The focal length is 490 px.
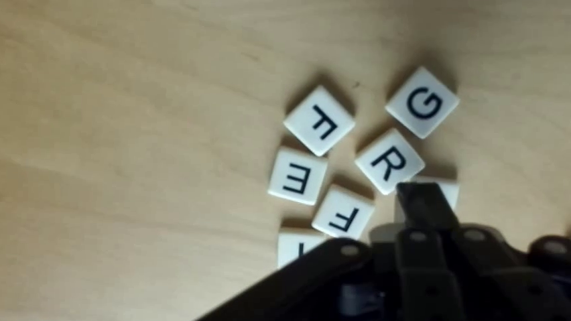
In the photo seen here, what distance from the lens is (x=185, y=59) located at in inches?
6.73

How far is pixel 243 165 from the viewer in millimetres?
184

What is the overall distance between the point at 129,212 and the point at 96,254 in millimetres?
25

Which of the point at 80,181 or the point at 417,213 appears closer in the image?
the point at 417,213

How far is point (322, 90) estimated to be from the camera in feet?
0.541

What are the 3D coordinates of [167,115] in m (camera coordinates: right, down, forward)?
(-0.041, -0.016, 0.179)

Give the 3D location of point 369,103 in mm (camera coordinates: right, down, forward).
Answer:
(29, -20, 169)

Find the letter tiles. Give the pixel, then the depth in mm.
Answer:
[298,175], 178 mm

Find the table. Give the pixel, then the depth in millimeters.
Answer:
(100,179), 192 millimeters

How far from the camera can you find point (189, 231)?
197mm

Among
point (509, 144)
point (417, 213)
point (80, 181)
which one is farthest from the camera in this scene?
point (80, 181)

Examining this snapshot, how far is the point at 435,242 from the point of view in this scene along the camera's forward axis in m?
0.122

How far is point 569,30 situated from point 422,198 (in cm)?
7.4

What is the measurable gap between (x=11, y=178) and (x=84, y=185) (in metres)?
0.027

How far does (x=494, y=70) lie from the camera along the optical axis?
0.160 meters

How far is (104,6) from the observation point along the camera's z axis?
0.167 m

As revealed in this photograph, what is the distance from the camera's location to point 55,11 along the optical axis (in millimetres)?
169

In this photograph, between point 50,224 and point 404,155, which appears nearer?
point 404,155
